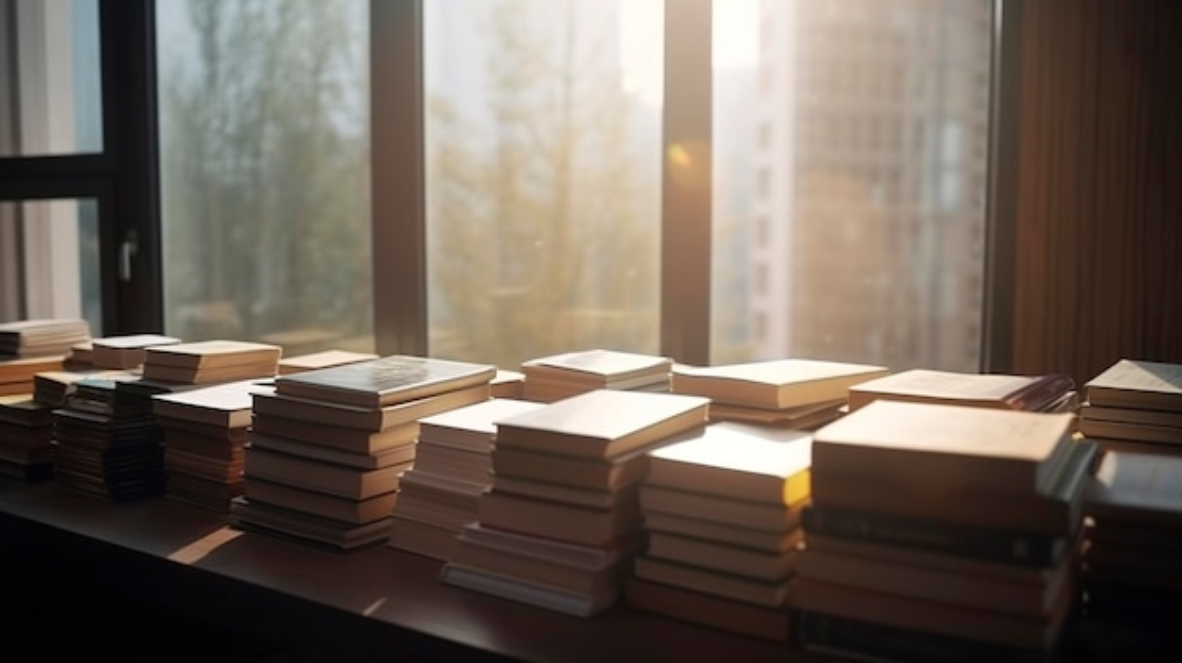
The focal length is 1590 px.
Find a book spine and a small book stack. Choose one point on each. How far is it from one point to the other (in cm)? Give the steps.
Book spine: at (935, 535), depth ~ 124.5 cm
Small book stack: at (569, 499), depth ~ 140.8 cm
Offset across the image ~ 29.0 cm
Depth offset = 140.8 - 124.5 = 16.3 cm
Distance = sqrt(offset across the image**2 + depth offset**2) = sqrt(29.0**2 + 16.3**2) = 33.3 cm
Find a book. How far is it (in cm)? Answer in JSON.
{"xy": [965, 501], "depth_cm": 123.5}
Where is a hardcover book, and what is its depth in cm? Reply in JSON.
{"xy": [948, 446], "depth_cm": 125.0}
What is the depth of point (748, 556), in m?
1.34
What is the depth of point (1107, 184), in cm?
177.6
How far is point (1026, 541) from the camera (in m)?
1.21
